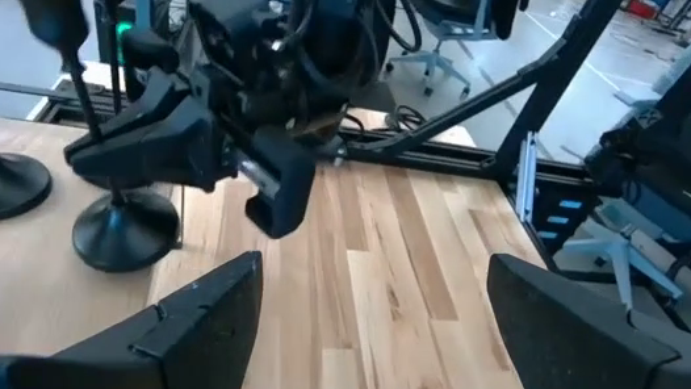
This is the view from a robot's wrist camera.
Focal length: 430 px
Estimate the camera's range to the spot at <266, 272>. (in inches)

20.1 in.

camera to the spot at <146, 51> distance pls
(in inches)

11.9 in.

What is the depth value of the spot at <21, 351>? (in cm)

23.4 cm.

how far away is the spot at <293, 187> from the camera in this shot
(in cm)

24.8 cm.

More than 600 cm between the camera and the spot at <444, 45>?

No.

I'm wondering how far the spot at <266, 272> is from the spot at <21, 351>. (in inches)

11.4 in.

